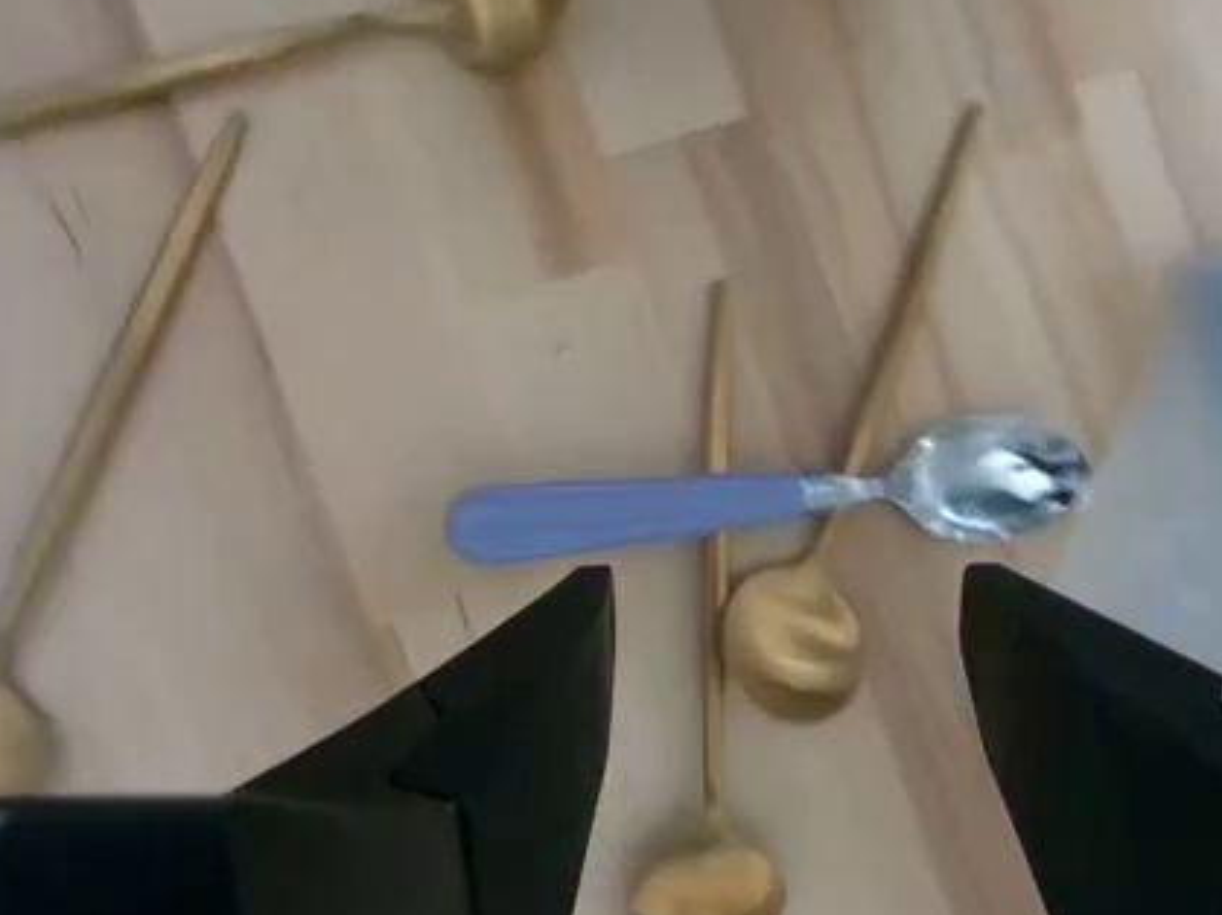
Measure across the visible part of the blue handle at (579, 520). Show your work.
True span ≈ 8.6 cm
Edges: (447, 529), (805, 507)
Span in pixels = √((805 − 447)² + (529 − 507)²) = 359 px
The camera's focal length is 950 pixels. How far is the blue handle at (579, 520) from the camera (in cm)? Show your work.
Depth = focal length × true span / span in pixels = 950 × 8.6 / 359 = 22.8 cm
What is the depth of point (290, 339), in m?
0.226
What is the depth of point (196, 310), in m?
0.221
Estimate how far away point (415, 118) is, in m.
0.234
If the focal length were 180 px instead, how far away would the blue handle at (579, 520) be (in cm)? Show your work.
Depth = focal length × true span / span in pixels = 180 × 8.6 / 359 = 4.3 cm
